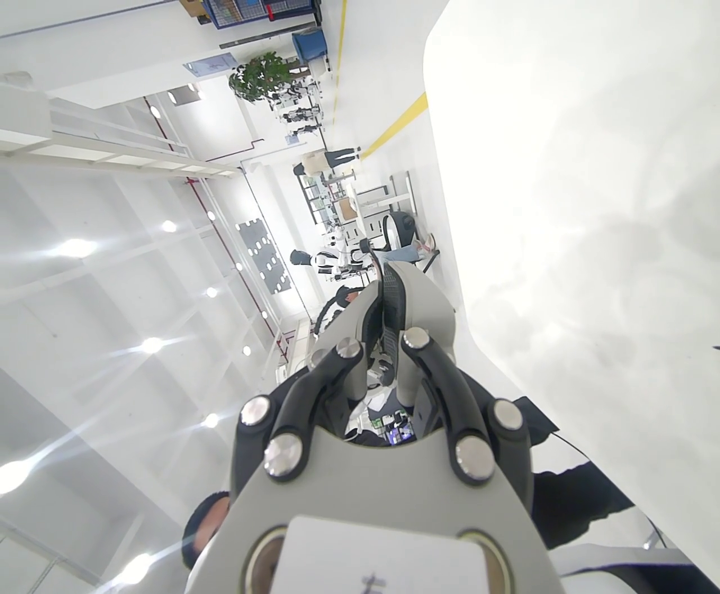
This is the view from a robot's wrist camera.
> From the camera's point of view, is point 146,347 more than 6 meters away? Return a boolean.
false
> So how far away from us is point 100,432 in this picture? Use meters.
3.001 meters
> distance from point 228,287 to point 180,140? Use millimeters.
3472 millimeters
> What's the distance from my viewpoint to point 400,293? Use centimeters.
10.4 centimeters
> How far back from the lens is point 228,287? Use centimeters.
590.3 centimeters
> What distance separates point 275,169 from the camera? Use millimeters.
6465 millimeters
